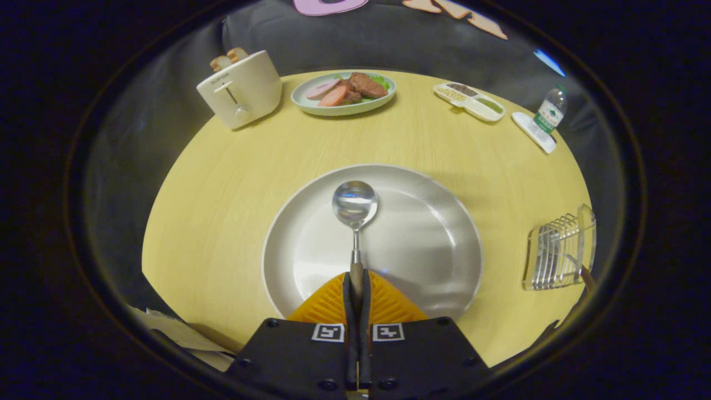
Find the divided tray and give the pixel. Answer in JSON.
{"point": [469, 101]}

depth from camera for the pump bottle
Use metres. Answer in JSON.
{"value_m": null}

Find a big white plate. Give the pixel, then the depth in metres. Answer in JSON.
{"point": [432, 233], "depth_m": 0.187}

Compute the norm of the vector from point (287, 239) to the spoon at (355, 206). Use metres. Answer in JSON.
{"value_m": 0.083}

